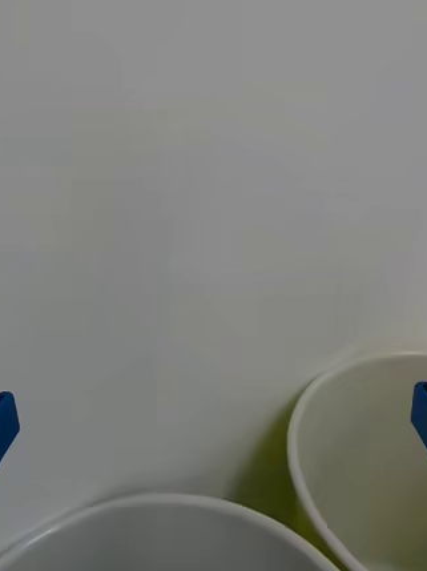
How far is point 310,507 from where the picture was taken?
0.289 metres

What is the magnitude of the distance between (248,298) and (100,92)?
0.144 metres

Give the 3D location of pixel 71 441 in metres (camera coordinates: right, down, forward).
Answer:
(-0.070, 0.076, 0.262)

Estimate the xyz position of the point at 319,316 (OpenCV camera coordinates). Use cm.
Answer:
(7.1, 2.0, 35.2)

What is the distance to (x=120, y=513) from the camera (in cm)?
28.6

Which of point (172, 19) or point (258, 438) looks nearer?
point (172, 19)

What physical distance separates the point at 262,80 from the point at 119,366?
6.27 inches

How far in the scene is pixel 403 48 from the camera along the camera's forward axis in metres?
0.311

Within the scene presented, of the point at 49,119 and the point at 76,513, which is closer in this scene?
the point at 49,119

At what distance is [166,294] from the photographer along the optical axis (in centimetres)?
26.5

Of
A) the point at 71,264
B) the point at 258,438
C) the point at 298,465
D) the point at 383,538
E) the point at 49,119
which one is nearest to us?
the point at 49,119

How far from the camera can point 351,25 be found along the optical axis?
11.02 inches

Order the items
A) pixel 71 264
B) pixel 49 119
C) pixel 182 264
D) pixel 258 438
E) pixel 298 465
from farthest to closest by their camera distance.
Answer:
pixel 258 438
pixel 298 465
pixel 182 264
pixel 71 264
pixel 49 119

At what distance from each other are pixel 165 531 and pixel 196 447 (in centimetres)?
5.0

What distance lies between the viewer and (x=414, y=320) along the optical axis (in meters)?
0.427

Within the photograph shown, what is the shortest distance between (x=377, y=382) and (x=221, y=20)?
0.286 m

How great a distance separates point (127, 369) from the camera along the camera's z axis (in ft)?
0.874

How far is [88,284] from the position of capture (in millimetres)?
234

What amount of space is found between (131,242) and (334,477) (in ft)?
0.883

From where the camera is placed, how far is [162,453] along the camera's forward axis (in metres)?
0.307

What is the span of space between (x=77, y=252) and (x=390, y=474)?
0.340m

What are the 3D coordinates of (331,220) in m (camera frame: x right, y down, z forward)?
(0.074, -0.041, 0.324)
